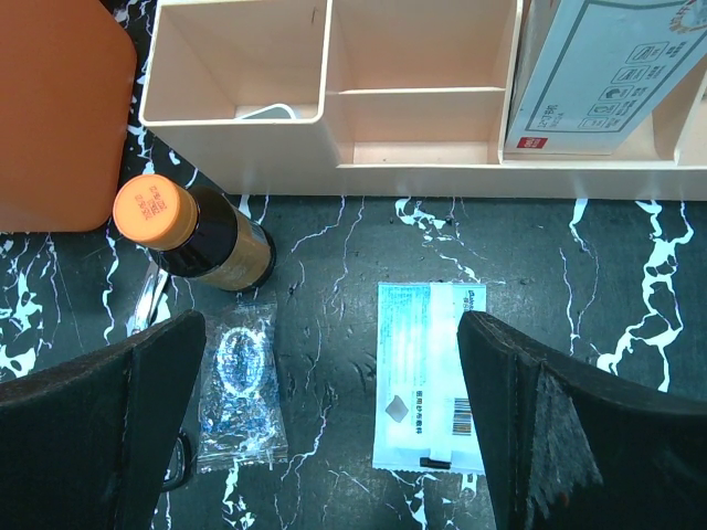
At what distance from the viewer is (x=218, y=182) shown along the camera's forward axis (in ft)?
0.84

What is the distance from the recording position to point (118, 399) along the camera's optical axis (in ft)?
0.30

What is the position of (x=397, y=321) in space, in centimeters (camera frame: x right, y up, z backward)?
(2.4, -2.9, -24.3)

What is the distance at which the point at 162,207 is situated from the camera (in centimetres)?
17.1

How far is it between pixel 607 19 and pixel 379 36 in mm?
110

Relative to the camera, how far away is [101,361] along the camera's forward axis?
0.09 m

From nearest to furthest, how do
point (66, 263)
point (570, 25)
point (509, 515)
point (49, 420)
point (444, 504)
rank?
point (49, 420) < point (509, 515) < point (570, 25) < point (444, 504) < point (66, 263)

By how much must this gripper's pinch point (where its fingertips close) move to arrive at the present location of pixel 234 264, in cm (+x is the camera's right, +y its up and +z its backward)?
(-5.2, 1.9, -6.7)

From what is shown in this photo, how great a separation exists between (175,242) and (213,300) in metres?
0.09

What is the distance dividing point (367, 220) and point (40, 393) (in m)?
0.20

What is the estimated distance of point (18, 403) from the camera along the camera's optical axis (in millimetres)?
67

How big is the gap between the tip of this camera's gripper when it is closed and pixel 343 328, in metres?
0.10

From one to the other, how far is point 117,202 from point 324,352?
0.432 ft

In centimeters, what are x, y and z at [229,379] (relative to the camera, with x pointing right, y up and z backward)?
(-6.9, -6.1, -23.9)

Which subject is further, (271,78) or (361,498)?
(271,78)

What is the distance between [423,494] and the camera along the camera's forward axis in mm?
228

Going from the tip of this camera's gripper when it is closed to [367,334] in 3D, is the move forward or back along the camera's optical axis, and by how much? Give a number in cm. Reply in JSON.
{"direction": "forward", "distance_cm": 9.8}

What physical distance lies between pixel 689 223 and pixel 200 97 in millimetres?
276

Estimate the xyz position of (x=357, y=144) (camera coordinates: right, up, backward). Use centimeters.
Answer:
(0.2, 7.4, -25.6)

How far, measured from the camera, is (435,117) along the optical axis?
225 mm

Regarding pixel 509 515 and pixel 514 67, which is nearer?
pixel 509 515

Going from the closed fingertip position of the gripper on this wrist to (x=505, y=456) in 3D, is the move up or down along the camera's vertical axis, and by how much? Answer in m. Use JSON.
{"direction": "down", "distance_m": 0.030}

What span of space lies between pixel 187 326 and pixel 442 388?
0.487ft

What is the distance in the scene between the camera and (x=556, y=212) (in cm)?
24.5

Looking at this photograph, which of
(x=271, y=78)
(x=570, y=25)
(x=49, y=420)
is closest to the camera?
(x=49, y=420)

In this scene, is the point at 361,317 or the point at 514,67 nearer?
the point at 514,67

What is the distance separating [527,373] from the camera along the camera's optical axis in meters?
0.09
